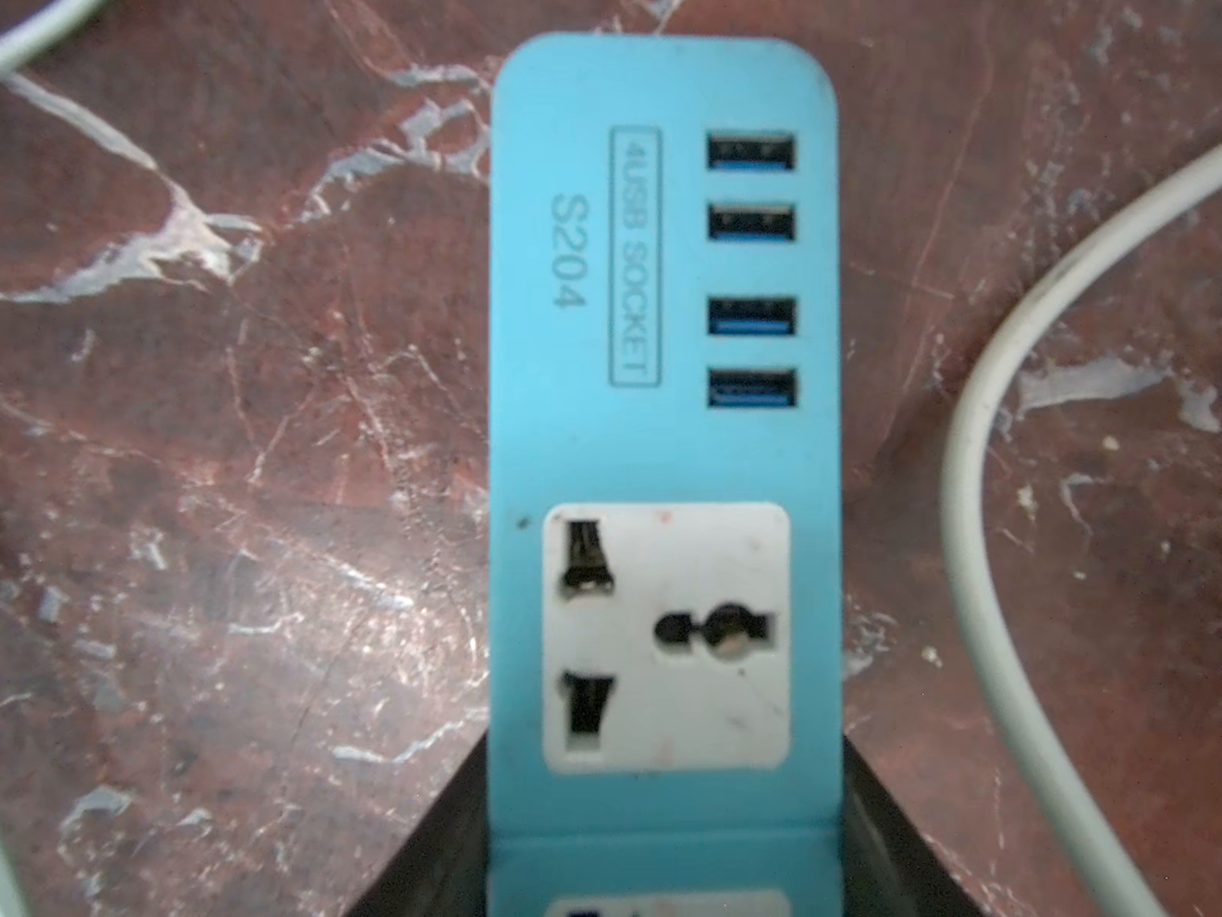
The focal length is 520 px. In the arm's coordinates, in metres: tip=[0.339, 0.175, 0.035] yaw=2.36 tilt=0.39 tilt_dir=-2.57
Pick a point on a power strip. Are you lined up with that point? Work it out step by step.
Power strip: at (667, 597)
Where the gripper would land: (665, 743)
Offset right in the image ~ -0.002 m
Offset up in the image ~ 0.035 m
Image right, in the arm's axes = (cos(yaw), sin(yaw)) = (cos(2.36), sin(2.36)) = (-0.710, 0.704)
Image up, in the arm's axes = (-sin(yaw), cos(yaw)) = (-0.704, -0.710)
Move = offset right * image right + offset up * image up = -0.002 * (-0.710, 0.704) + 0.035 * (-0.704, -0.710) = (-0.023, -0.026) m
Target = tip + move = (0.339, 0.175) + (-0.023, -0.026) = (0.316, 0.149) m
Distance to move = sqrt((-0.023)**2 + (-0.026)**2) = 0.035 m
Lined up (within 0.02 m)? 0.035 >= 0.02, so no
